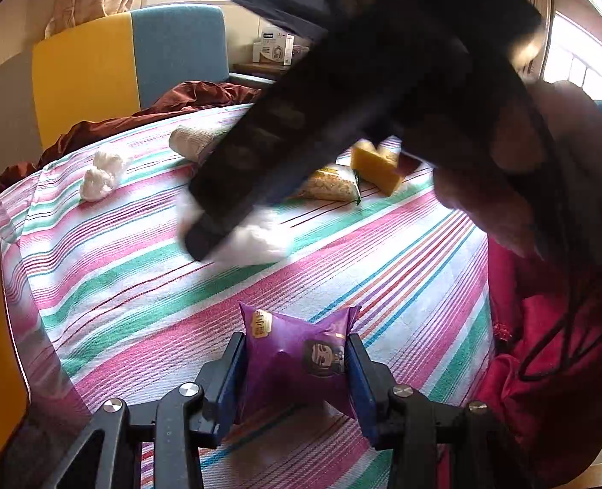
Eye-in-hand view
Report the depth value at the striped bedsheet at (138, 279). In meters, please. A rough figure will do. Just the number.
0.14
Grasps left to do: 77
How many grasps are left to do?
77 grasps
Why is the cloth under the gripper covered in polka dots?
The cloth doesn't have polka dots; it is patterned with stripes.
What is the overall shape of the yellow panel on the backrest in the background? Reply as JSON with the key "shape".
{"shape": "rectangular"}
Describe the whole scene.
A black gripper holds a shiny purple packet above a cloth with pink, green, blue and white stripes. White crumpled items and a few other small objects lie farther back, near a backrest with yellow and blue panels. A hand and a dark, blurry device fill the upper right, with red fabric below them.
